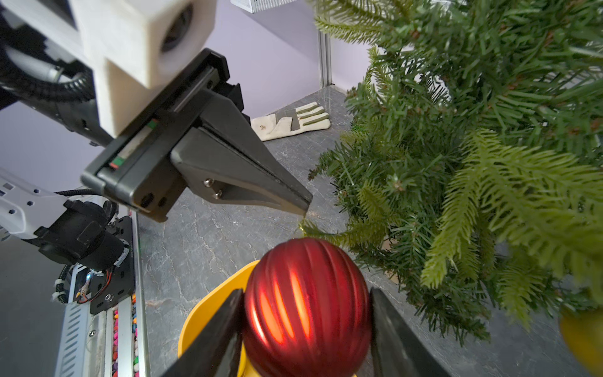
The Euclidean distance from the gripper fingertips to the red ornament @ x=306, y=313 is 28 mm.
